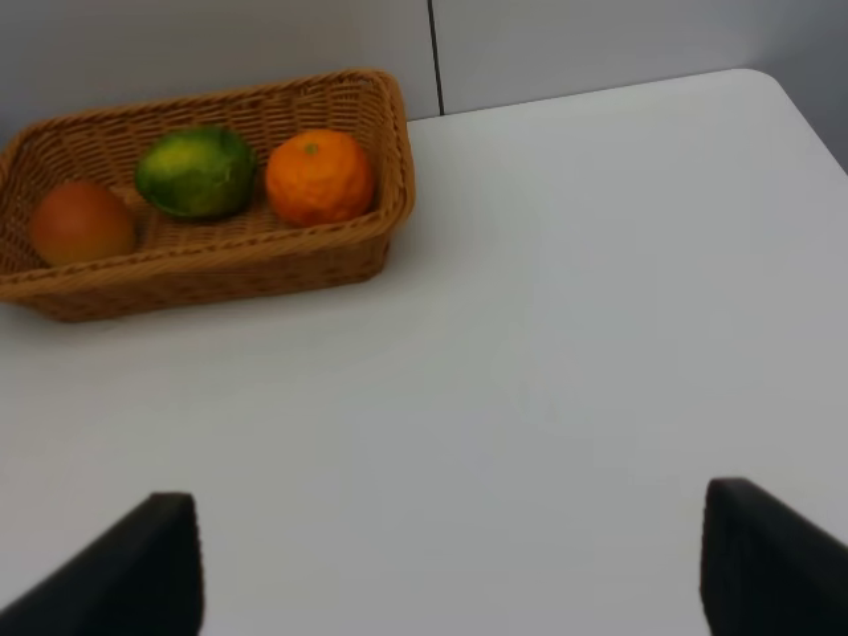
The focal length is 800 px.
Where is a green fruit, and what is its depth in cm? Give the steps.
Pixel: (195, 170)
Endpoints: (135, 172), (256, 172)
Apparent span = 256 − 135 = 121 px
Physical span ≈ 8.4 cm
Depth = focal length × physical span / apparent span = 800 × 8.4 / 121 = 55.5 cm
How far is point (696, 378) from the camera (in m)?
0.464
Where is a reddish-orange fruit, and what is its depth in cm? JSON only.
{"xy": [82, 221], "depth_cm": 54.0}
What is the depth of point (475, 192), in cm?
61.4
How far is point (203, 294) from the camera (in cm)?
54.4
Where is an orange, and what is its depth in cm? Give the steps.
Pixel: (318, 178)
Endpoints: (265, 180), (375, 174)
Apparent span = √((375 − 265)² + (180 − 174)²) = 110 px
Physical span ≈ 8.1 cm
Depth = focal length × physical span / apparent span = 800 × 8.1 / 110 = 58.9 cm
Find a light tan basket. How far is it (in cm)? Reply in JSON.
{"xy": [198, 272], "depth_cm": 51.3}
